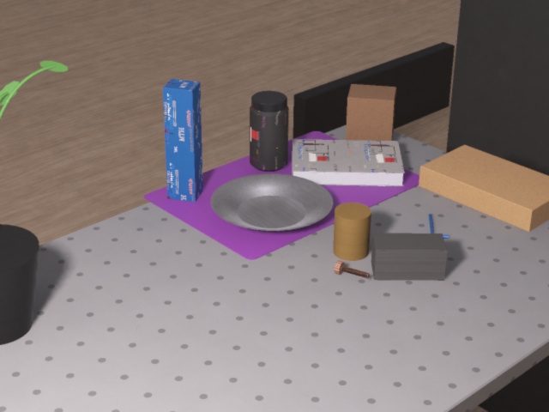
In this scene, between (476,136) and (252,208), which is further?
(476,136)

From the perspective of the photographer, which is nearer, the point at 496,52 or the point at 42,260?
the point at 42,260

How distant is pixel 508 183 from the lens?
1.637 metres

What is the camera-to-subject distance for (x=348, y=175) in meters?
1.695

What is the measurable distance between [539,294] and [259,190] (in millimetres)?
474

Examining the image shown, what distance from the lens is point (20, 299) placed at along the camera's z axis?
4.226 ft

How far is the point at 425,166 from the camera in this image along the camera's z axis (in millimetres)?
1688

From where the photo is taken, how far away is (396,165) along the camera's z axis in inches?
67.47

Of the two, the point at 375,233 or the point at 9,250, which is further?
the point at 375,233

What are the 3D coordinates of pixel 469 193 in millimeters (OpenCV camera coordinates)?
(303, -19, 1633)

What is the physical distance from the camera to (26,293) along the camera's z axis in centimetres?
129.4

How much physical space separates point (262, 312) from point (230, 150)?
2208 mm

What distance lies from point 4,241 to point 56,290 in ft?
0.452

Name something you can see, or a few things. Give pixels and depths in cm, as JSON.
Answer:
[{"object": "block", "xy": [408, 257], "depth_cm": 143.5}, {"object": "box", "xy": [371, 112], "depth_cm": 180.1}]

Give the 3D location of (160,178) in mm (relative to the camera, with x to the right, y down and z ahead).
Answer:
(-364, -86, 3367)

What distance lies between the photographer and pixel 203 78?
4147 millimetres

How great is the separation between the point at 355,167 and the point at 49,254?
51.2cm

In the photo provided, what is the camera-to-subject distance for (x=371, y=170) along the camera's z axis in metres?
1.696
